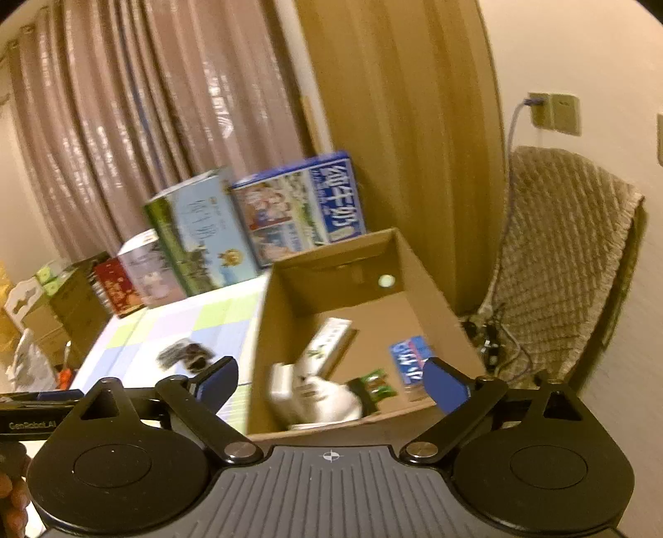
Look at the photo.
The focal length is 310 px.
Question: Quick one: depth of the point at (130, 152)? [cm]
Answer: I'd estimate 128.8 cm.

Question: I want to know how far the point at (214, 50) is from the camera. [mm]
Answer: Looks like 1125 mm.

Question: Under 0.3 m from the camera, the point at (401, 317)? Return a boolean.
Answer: False

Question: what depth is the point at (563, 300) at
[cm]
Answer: Roughly 56.3 cm from the viewpoint.

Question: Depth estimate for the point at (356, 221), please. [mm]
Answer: The point at (356, 221) sits about 715 mm away.

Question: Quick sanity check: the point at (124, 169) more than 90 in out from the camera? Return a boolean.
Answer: False

